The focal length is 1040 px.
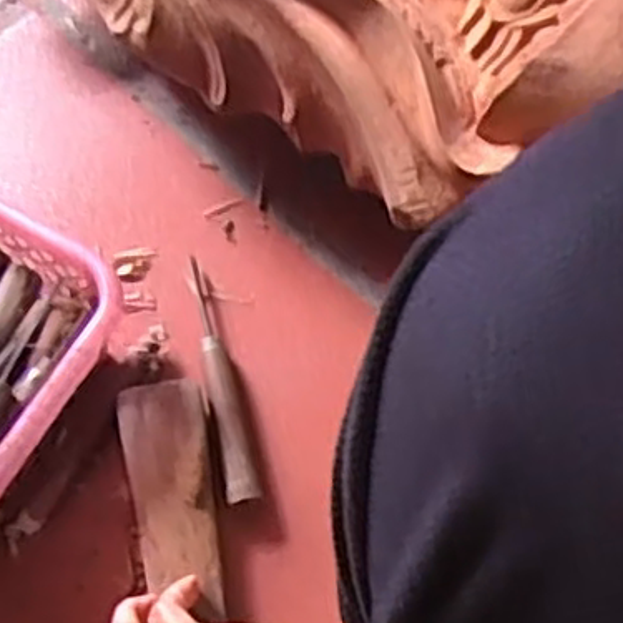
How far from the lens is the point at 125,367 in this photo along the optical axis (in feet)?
2.17

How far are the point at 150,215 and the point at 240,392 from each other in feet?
0.47

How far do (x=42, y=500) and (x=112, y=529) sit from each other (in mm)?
44

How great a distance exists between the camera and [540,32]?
562 millimetres

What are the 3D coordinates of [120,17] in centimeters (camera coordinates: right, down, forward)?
(-11.5, -17.5, 68.5)

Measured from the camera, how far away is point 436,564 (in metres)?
0.15

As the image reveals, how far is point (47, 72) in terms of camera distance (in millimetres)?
763

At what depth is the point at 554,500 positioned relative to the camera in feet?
0.46

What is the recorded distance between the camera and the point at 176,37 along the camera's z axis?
2.146 ft

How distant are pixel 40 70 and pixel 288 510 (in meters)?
0.36

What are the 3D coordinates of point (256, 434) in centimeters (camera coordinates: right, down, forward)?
(-3.3, 7.7, 64.3)

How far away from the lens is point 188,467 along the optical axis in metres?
0.61

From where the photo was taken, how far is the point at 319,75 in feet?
2.02

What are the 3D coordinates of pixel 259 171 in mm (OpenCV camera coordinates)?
(-33, -90, 730)

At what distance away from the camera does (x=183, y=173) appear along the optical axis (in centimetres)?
73.1

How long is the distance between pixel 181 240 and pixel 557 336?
589mm

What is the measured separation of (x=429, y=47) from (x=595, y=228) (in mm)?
475

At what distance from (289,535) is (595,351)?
1.636 ft
